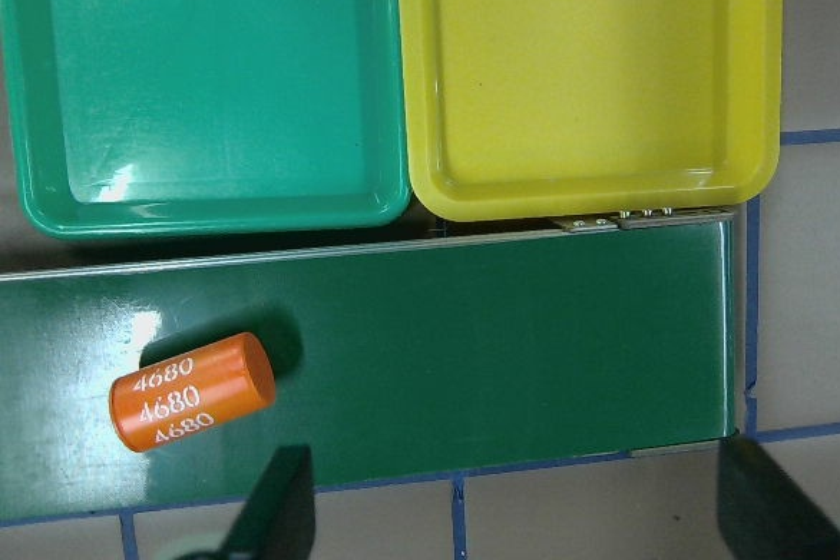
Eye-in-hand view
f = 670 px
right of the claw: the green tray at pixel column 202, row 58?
No.

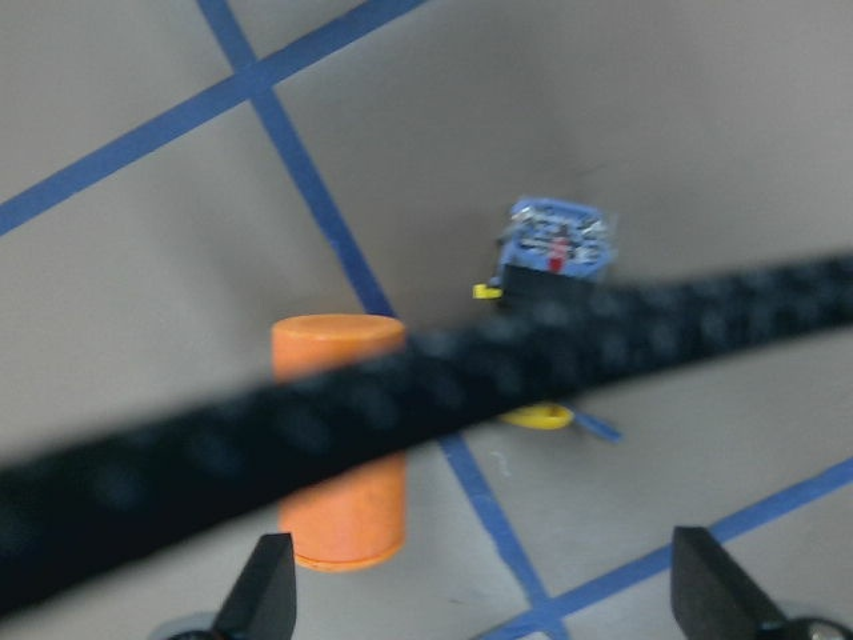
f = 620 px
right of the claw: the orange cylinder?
No.

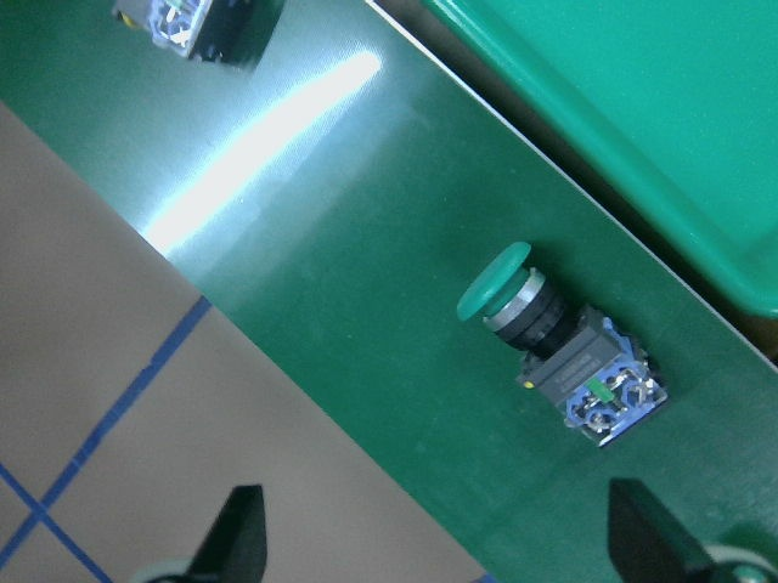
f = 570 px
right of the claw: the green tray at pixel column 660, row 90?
Yes.

